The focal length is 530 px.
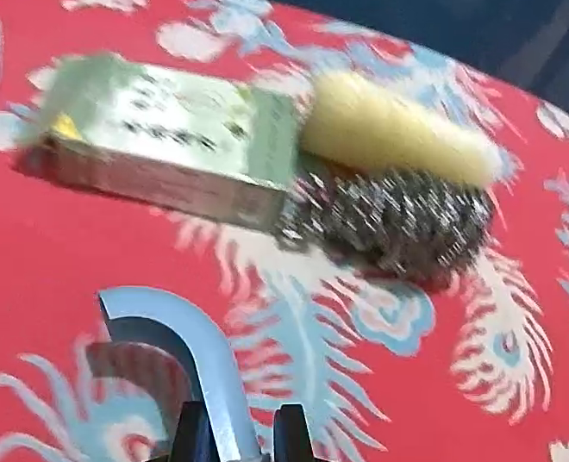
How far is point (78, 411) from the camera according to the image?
139 mm

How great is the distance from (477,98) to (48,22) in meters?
0.272

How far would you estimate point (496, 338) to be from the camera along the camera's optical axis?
0.679 ft

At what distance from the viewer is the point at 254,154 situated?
191mm

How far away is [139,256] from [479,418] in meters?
0.137

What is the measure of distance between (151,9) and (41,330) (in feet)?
0.701

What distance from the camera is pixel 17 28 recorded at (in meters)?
0.245

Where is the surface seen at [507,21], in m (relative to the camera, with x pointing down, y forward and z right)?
(-0.337, 0.748, 0.355)

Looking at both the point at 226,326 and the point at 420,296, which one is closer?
the point at 226,326

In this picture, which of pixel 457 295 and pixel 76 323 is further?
pixel 457 295

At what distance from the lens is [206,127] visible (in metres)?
0.193

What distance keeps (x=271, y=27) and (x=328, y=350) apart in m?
0.215

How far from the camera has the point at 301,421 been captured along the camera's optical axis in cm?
11.1

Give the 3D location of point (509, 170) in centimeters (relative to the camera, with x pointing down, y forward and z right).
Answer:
(-3.8, 29.5, 13.3)

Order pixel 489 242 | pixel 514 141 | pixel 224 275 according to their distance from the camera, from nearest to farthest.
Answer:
pixel 224 275
pixel 489 242
pixel 514 141

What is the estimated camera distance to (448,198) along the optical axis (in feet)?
0.619

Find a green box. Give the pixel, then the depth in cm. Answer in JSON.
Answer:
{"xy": [173, 135], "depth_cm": 18.5}

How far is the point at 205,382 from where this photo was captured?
11.7cm
